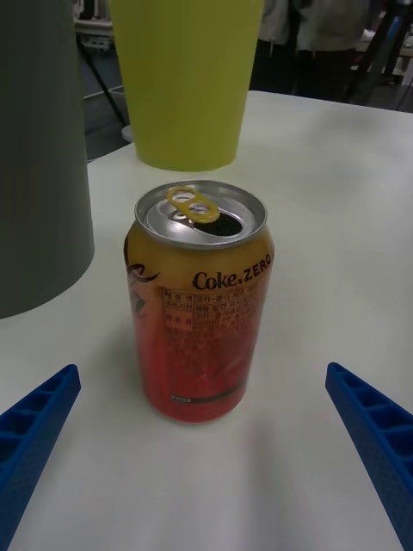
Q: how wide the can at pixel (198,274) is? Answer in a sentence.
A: The breadth of the can at pixel (198,274) is about 6.0 centimeters.
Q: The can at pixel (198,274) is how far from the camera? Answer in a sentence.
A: Relative to the camera, the can at pixel (198,274) sits at a depth of 12.6 centimeters.
